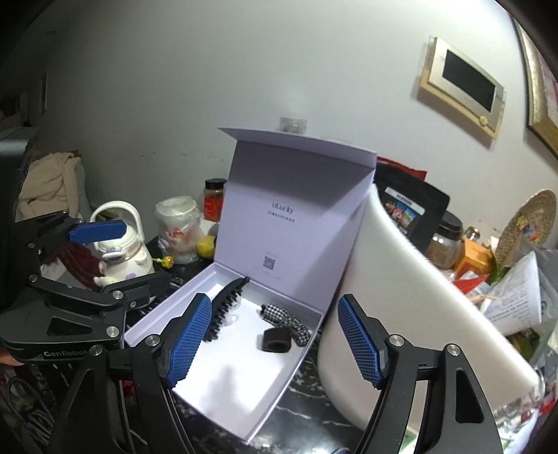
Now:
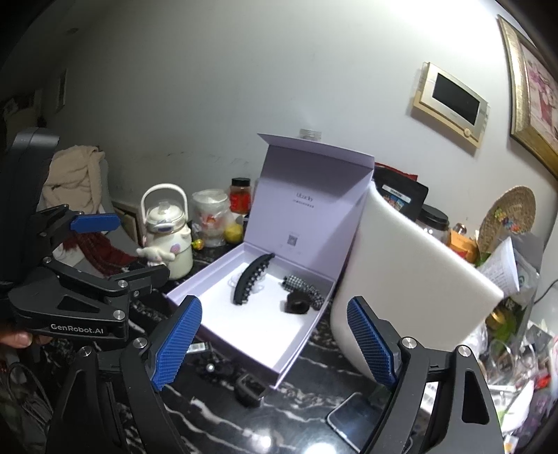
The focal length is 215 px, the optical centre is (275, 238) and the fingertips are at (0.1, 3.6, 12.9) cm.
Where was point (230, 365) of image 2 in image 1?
[192, 421]
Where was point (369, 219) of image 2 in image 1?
[366, 239]
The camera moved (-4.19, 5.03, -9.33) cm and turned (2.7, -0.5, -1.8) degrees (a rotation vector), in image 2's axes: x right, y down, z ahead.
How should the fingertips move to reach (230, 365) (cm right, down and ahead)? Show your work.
In image 1: (192, 421)
Lens distortion: too large to triangulate
Depth by eye ~ 25.2 cm
Right of the camera ~ -6.1 cm
Down from the camera ~ 17.3 cm
Offset = (right, down, depth) - fingertips = (-6.1, 17.3, 25.2) - (0.1, 3.6, 12.9) = (-6.2, 13.7, 12.3) cm
Would closing now pinch that exact spot? no
